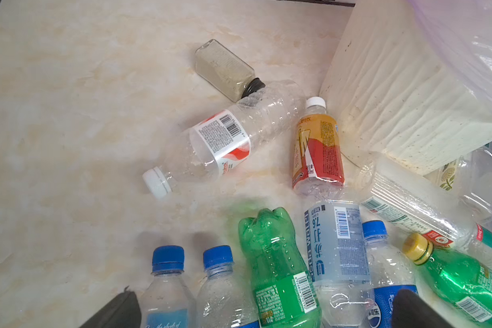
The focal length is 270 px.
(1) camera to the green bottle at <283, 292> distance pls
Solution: 24.6 cm
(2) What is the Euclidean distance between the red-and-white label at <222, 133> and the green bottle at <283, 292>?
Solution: 16.6 cm
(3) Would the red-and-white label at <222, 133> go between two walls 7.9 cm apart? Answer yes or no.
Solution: Yes
